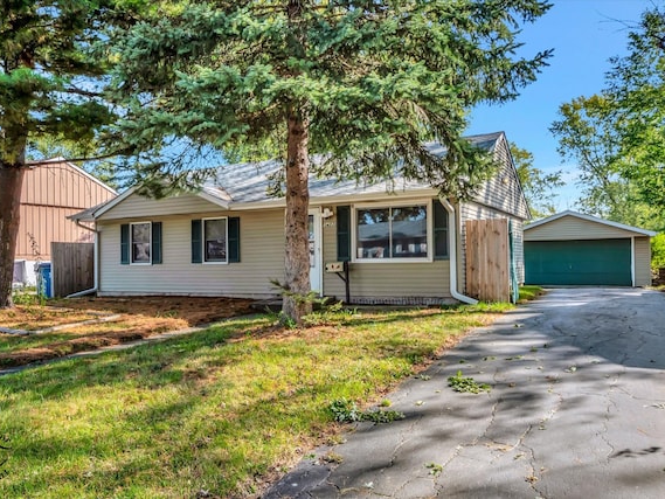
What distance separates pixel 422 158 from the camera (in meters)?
7.19

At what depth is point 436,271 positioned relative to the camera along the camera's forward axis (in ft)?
32.4

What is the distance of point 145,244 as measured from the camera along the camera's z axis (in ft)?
44.3

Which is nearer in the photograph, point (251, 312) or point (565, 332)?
point (565, 332)

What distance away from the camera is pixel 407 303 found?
1014 centimetres

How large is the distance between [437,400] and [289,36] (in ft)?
14.8

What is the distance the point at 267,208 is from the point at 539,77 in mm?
6541

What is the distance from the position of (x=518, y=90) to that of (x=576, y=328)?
11.8 feet

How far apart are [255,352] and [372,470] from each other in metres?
2.93

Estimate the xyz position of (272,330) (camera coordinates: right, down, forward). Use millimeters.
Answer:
(-871, 1176, 6735)

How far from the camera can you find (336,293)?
10.9 m

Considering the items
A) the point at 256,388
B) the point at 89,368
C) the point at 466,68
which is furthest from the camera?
the point at 466,68

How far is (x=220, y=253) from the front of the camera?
12.3 metres

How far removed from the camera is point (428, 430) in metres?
3.30

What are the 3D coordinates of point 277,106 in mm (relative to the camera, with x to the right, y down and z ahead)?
(-695, -1798, 5826)

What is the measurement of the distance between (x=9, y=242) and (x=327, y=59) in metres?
7.77

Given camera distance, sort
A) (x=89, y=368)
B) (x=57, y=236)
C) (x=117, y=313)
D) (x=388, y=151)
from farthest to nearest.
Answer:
(x=57, y=236)
(x=117, y=313)
(x=388, y=151)
(x=89, y=368)

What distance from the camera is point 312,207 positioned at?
10811 mm

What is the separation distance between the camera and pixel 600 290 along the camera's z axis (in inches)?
580

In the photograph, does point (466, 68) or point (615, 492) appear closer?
point (615, 492)

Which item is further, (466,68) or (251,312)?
(251,312)

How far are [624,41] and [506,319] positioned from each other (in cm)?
1016

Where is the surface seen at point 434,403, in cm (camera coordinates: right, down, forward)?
(84, 127, 385)
